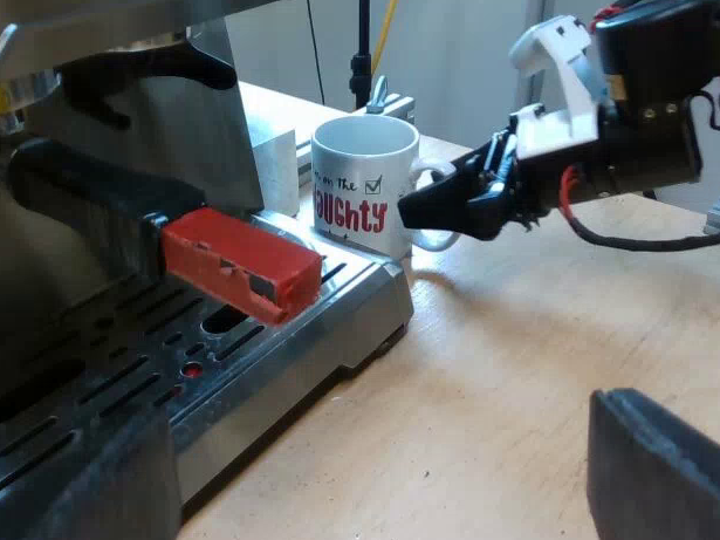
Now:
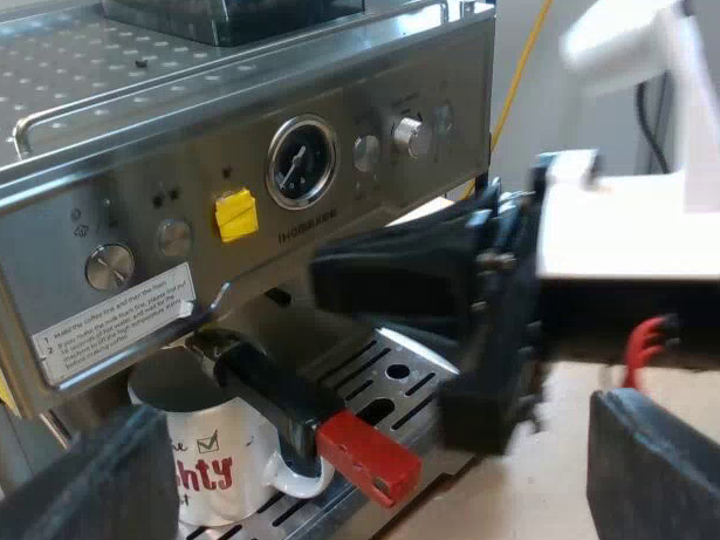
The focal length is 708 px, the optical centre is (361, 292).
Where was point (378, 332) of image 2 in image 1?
[254, 217]
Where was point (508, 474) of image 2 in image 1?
[415, 368]
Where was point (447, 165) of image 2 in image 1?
out of view
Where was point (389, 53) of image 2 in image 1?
out of view
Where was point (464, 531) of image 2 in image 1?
[368, 430]
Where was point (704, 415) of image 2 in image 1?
[620, 295]
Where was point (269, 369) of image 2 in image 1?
[89, 164]
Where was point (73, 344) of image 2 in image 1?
out of view
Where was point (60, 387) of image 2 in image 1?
out of view
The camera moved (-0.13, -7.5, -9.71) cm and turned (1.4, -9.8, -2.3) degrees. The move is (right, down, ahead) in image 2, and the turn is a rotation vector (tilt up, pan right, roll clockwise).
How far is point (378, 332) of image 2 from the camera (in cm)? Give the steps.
Match in image 1: (254, 217)
Lens distortion: small
With the camera's turn undone = (254, 217) rotated by (-1.4, 9.8, 2.3) degrees = (379, 233)
Parallax in y = 233 - 332 = -99 px
Pixels from centre = 233 - 292 = -59 px
Depth = (focal length * move down - pixels from centre * move ahead) / parallax = (708 * (-7.5) - (-59) * (-9.71)) / (-99) = (-5310 - 572.89) / (-99) = -5882.89 / (-99) = 59.4 cm
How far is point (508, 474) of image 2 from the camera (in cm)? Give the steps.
Match in image 1: (415, 368)
Lens distortion: small
With the camera's turn undone = (415, 368) rotated by (-1.4, 9.8, 2.3) degrees = (536, 393)
Parallax in y = 393 - 474 = -81 px
Pixels from centre = 393 - 292 = 101 px
Depth = (focal length * move down - pixels from centre * move ahead) / parallax = (708 * (-7.5) - 101 * (-9.71)) / (-81) = (-5310 - (-980.71)) / (-81) = -4329.29 / (-81) = 53.4 cm
